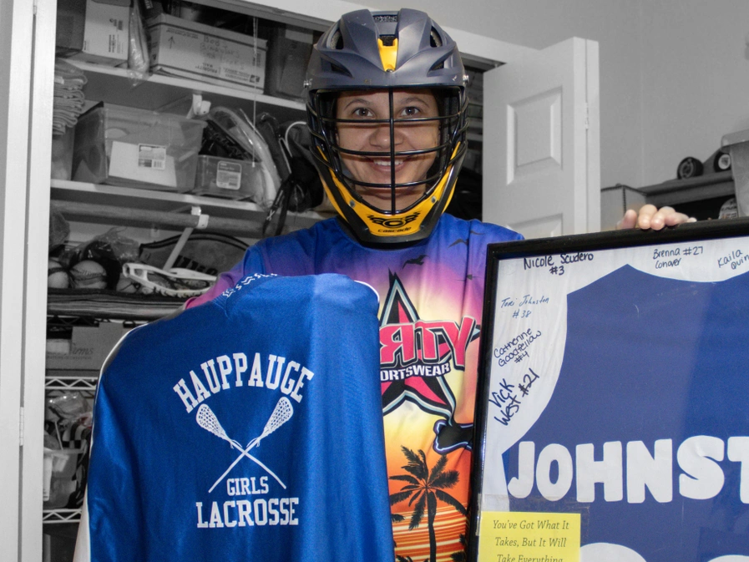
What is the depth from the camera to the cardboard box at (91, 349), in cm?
272.3
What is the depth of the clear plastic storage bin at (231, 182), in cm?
316.2
